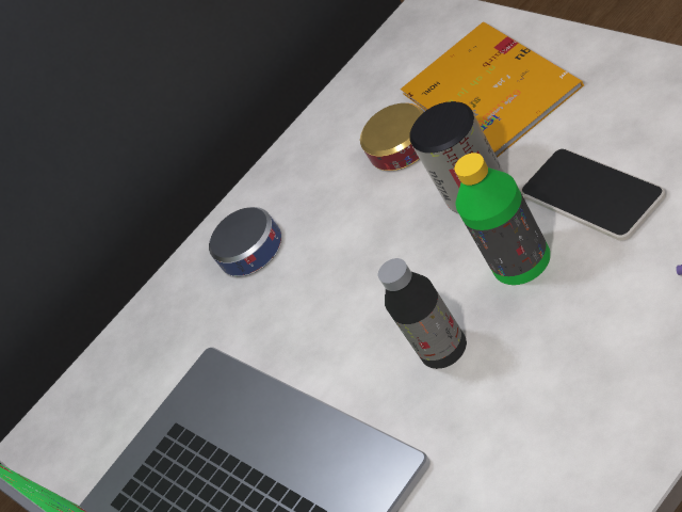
Input: In the actual world, the phone at (594, 193) is how far from the bottle at (500, 222)? (in cm) Format: JSON
Output: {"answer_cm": 15}
Input: Is the phone at (594, 193) at less than 300 cm from the camera? Format: JSON
Output: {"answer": true}
Input: If I drew a straight line from the spot at (519, 80) to the spot at (585, 164), how long would it be? (in cm) Format: JSON
Output: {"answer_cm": 18}
Input: Camera distance of the bottle at (500, 222)? (in cm) Format: JSON
Output: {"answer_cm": 124}
Input: How far back from the lens is the book at (494, 84)? (in cm) Format: JSON
Output: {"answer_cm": 151}
Input: Quick one: depth of the spot at (585, 164)? (in cm) Format: JSON
Output: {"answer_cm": 136}
